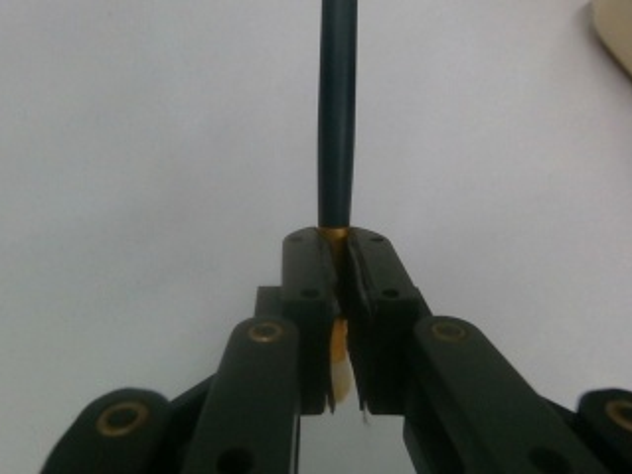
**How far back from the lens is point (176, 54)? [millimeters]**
175mm

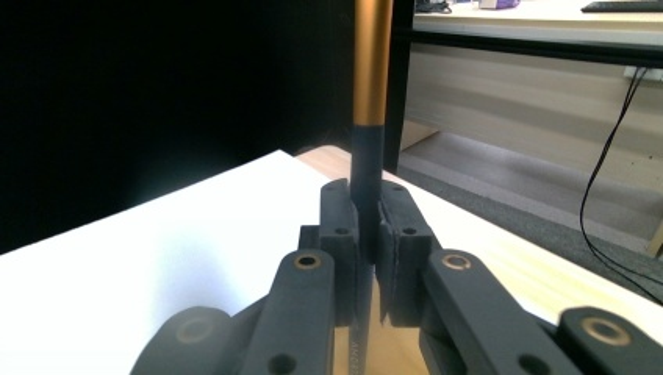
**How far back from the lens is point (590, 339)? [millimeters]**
50mm

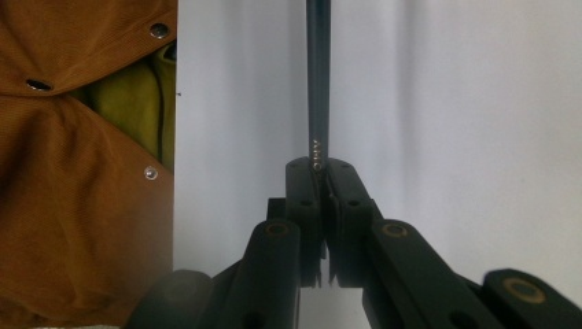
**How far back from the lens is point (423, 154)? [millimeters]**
147mm

